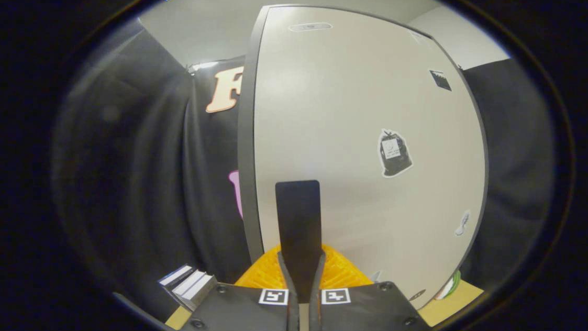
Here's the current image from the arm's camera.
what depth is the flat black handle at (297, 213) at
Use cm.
Approximately 11.7 cm.

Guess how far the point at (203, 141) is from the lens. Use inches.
I'd estimate 28.2 in.

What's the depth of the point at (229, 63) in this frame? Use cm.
Approximately 80.9 cm.

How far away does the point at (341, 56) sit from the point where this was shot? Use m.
Its depth is about 0.160 m.

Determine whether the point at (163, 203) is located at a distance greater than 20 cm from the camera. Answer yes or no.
yes

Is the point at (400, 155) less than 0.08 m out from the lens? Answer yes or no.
no

